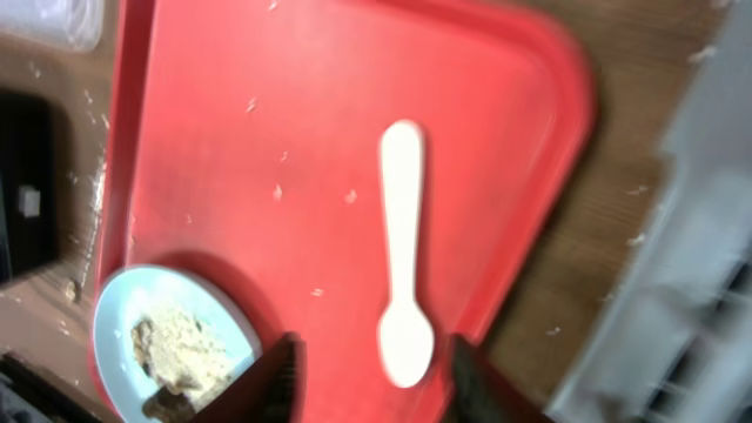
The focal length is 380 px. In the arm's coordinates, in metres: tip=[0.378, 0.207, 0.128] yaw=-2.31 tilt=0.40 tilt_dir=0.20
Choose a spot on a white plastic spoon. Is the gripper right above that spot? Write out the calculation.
White plastic spoon: pixel (405, 333)
Going straight down, the gripper lands at: (448, 228)
Offset right in the picture ≈ -0.022 m
Offset up in the picture ≈ -0.070 m
Picture right, in the arm's axes = (cos(yaw), sin(yaw)) = (cos(-2.31), sin(-2.31)) = (-0.674, -0.739)
Picture up, in the arm's axes = (-sin(yaw), cos(yaw)) = (0.739, -0.674)
Move = offset right * picture right + offset up * picture up = -0.022 * (-0.674, -0.739) + (-0.070) * (0.739, -0.674) = (-0.037, 0.063) m
New position = tip + move = (0.378, 0.207) + (-0.037, 0.063) = (0.341, 0.270) m
Distance to move = sqrt((-0.037)^2 + 0.063^2) = 0.073 m
Lined up (within 0.02 m)? 0.073 >= 0.02, so no
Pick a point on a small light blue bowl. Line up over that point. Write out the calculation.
Small light blue bowl: pixel (147, 286)
Going straight down, the gripper lands at: (448, 228)
Offset right in the picture ≈ -0.245 m
Offset up in the picture ≈ -0.073 m
Picture right, in the arm's axes = (cos(yaw), sin(yaw)) = (cos(-2.31), sin(-2.31)) = (-0.674, -0.739)
Picture up, in the arm's axes = (-sin(yaw), cos(yaw)) = (0.739, -0.674)
Move = offset right * picture right + offset up * picture up = -0.245 * (-0.674, -0.739) + (-0.073) * (0.739, -0.674) = (0.111, 0.230) m
New position = tip + move = (0.378, 0.207) + (0.111, 0.230) = (0.489, 0.437) m
Distance to move = sqrt(0.111^2 + 0.230^2) = 0.255 m
Lined up before moving (within 0.02 m)? 0.255 >= 0.02, so no
